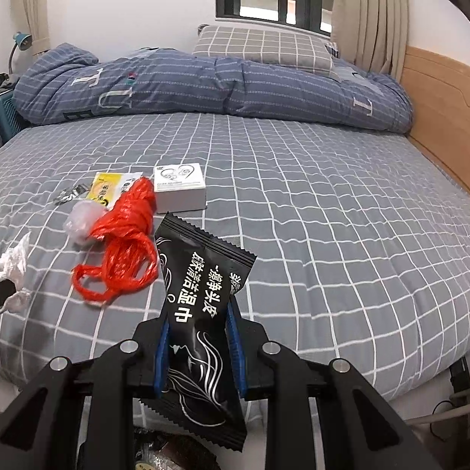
Based on the image, is the white box near <178, 183> less than 10 cm across?
1) No
2) Yes
=> 2
To reach the white box near <178, 183> in this image, which way should the black sachet go vertically?
1) up
2) down
=> 1
With respect to the camera, is the white box near <178, 183> moved farther or closer when it's brought to the black sachet?
1) farther
2) closer
=> 2
